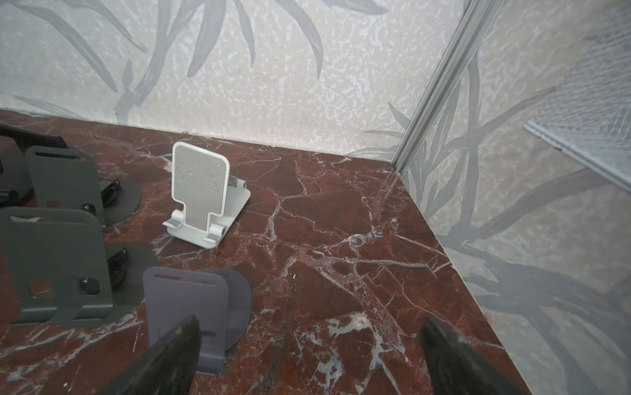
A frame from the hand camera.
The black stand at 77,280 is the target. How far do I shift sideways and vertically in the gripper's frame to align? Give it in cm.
left 17.8 centimetres, down 4.4 centimetres

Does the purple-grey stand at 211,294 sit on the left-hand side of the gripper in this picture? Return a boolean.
true

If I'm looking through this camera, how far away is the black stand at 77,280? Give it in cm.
approximately 17.4 centimetres

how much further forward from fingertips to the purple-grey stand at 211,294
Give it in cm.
approximately 5.5 centimetres

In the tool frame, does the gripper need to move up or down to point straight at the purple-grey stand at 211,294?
down

